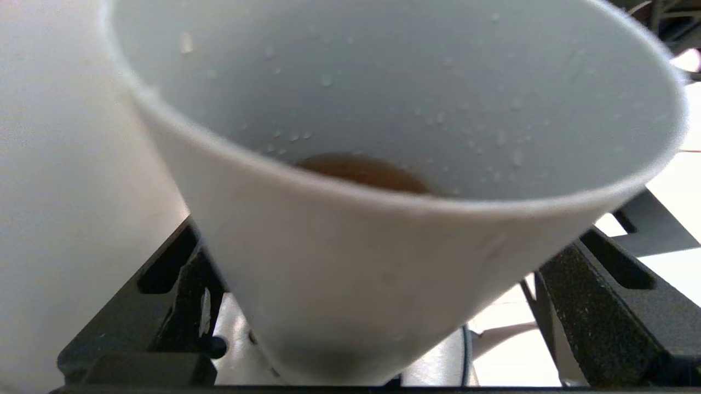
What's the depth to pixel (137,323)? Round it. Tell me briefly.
Maybe 7 centimeters.

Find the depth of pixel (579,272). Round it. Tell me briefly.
The camera is 8 centimeters from pixel (579,272).

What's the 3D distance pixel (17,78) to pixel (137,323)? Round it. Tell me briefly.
I'd say 36 centimeters.

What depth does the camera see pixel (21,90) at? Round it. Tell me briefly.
The camera is 29 centimeters from pixel (21,90).

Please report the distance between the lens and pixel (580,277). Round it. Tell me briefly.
Close to 8 centimeters.

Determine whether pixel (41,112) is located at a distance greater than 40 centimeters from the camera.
No.

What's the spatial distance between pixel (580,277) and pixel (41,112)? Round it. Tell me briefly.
About 36 centimeters.

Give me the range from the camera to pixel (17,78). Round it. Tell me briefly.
Maybe 30 centimeters.

